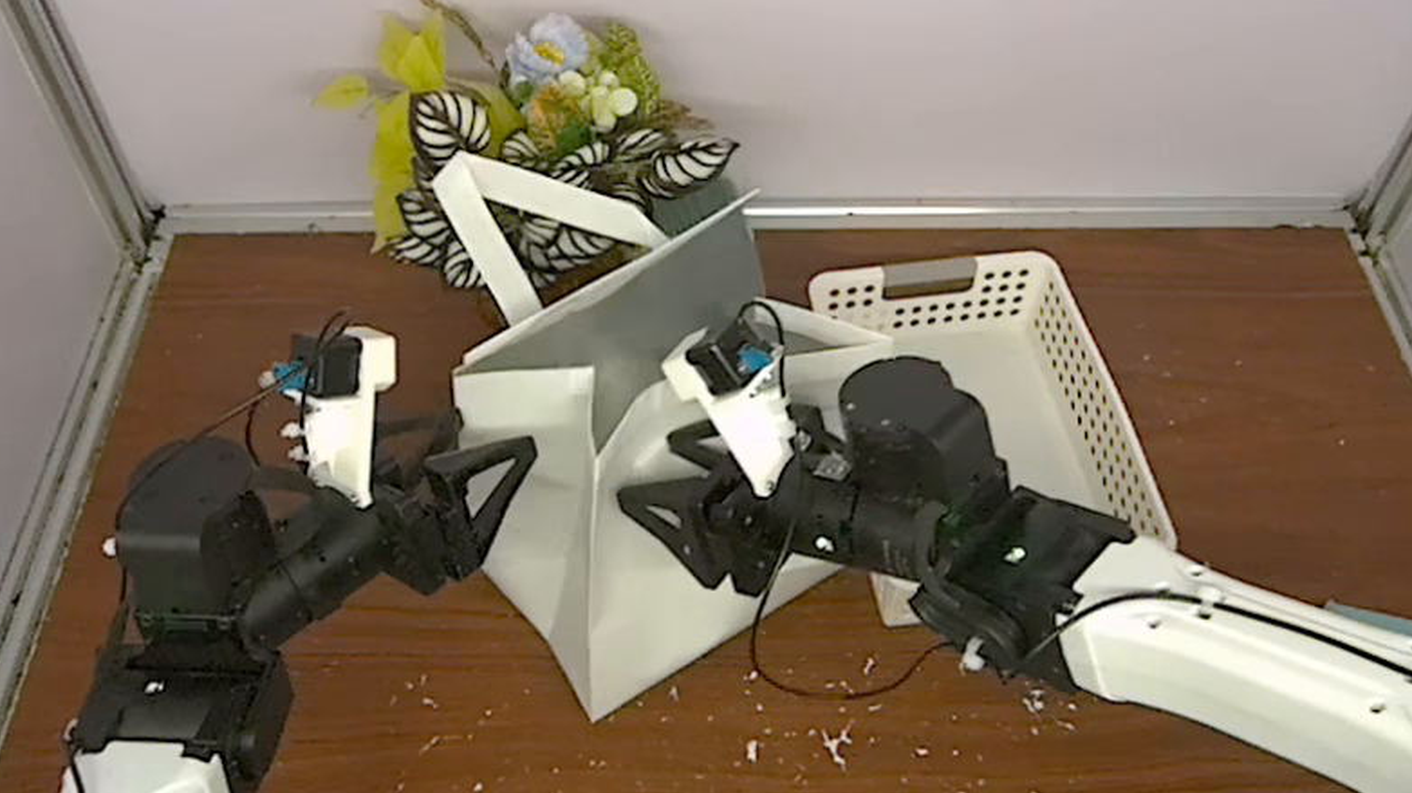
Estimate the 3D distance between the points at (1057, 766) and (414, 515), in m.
0.50
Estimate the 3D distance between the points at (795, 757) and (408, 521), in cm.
36.5
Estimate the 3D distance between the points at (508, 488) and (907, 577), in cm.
22.7
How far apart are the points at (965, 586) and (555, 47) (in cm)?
53.7
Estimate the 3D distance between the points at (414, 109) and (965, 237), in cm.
55.5
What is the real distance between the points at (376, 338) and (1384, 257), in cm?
101.7
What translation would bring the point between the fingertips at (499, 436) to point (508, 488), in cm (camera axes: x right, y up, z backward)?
1.1, -2.6, 4.0
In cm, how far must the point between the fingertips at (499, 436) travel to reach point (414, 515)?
10.2
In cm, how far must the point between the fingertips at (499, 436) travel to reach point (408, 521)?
10.5
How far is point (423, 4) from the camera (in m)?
1.04
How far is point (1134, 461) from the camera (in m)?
0.97
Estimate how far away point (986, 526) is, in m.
0.65
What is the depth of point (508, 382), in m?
0.80
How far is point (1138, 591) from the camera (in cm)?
57.5
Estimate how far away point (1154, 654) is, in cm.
55.7
